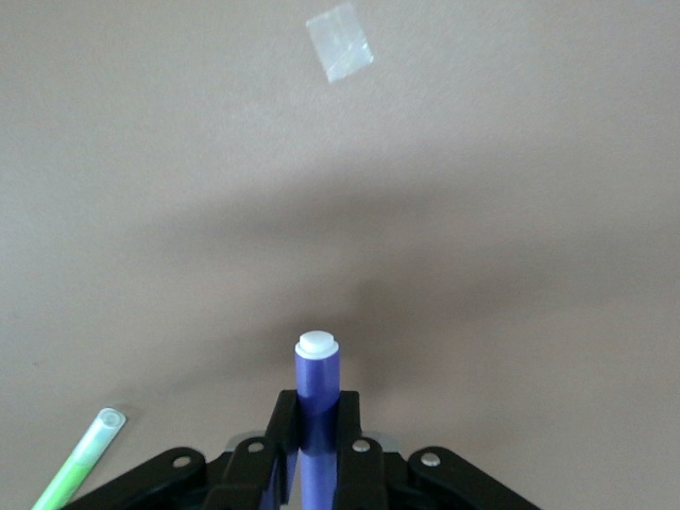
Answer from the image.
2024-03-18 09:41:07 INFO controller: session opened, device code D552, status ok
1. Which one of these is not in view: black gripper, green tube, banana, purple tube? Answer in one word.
Banana
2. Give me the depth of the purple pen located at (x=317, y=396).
About 14.4 centimetres from the camera.
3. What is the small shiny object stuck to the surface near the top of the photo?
A piece of clear tape
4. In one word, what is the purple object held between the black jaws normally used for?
Drawing
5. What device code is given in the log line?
The device code is D552.
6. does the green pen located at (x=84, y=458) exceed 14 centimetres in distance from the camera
Yes
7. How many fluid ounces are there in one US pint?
16 fluid ounces
